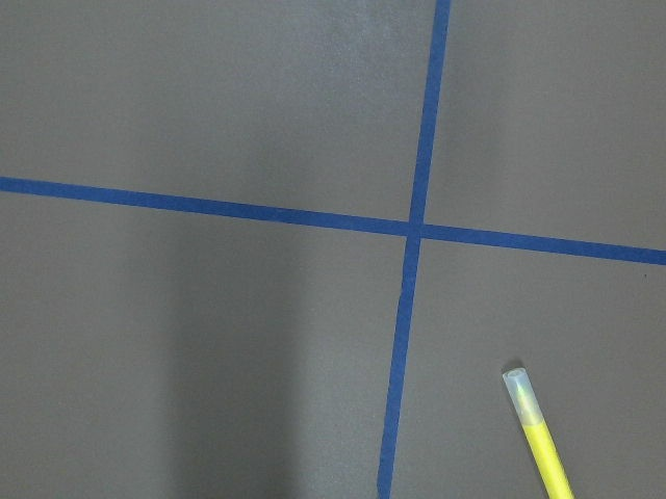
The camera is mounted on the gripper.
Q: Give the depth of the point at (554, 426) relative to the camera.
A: about 13.3 inches
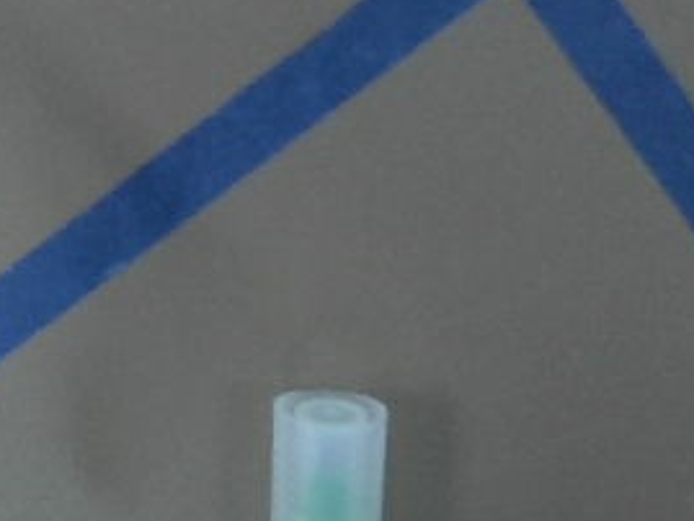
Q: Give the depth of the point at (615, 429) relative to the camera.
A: about 7.2 inches
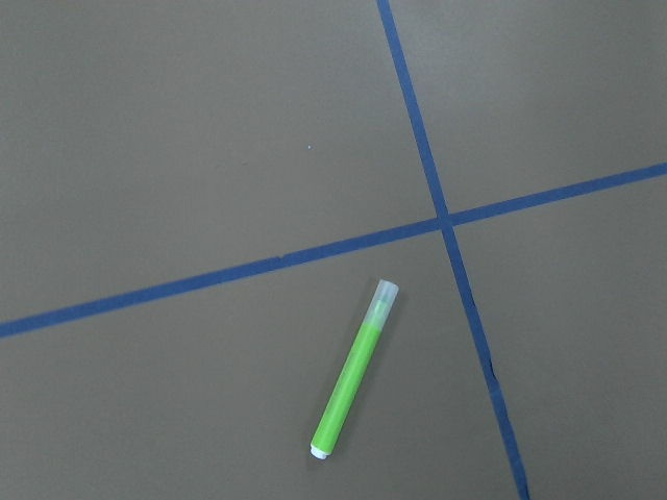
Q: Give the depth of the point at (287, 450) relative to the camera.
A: about 13.7 inches
